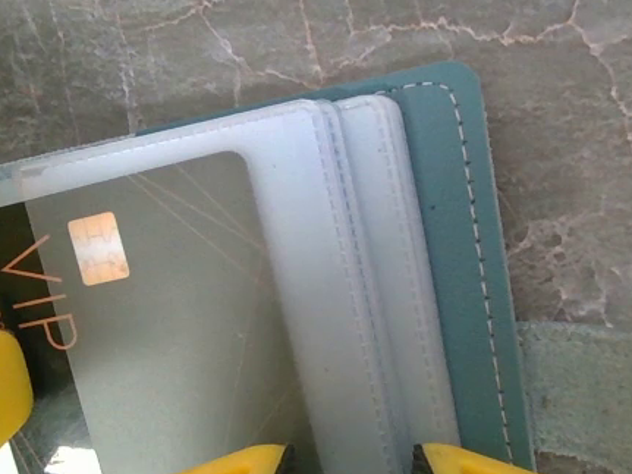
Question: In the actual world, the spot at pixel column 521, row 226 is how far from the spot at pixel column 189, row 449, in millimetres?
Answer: Roughly 66 millimetres in a straight line.

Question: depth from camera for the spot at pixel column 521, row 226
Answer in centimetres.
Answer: 8.9 centimetres from the camera.

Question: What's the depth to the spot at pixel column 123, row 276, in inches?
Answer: Its depth is about 3.7 inches.

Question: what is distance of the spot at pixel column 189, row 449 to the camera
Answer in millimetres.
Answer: 96 millimetres.

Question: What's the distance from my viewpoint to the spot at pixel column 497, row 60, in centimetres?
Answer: Somewhere near 8.8 centimetres.

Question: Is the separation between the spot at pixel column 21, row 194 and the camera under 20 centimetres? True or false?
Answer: True.

